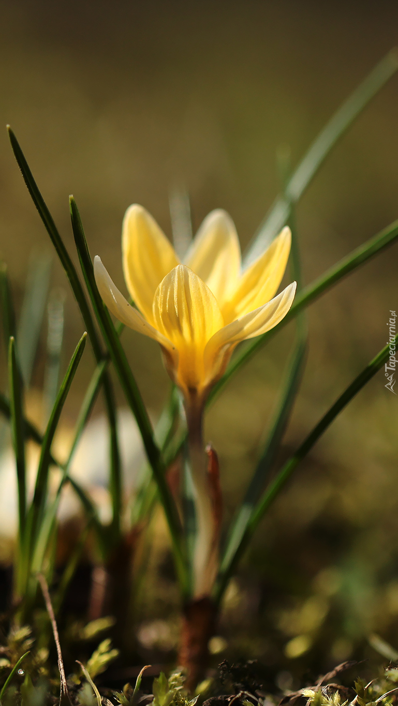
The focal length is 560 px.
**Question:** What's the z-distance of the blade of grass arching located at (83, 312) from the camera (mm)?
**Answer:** Maybe 125 mm.

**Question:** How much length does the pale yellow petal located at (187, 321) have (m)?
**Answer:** 0.027 m.

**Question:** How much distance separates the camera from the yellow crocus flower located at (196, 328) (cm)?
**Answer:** The camera is 12.3 cm from the yellow crocus flower located at (196, 328).

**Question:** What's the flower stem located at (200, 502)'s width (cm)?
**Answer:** It measures about 0.4 cm.

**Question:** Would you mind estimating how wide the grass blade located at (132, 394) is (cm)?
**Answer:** Close to 0.3 cm.

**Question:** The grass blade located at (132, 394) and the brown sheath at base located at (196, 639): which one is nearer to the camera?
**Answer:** The grass blade is closer.

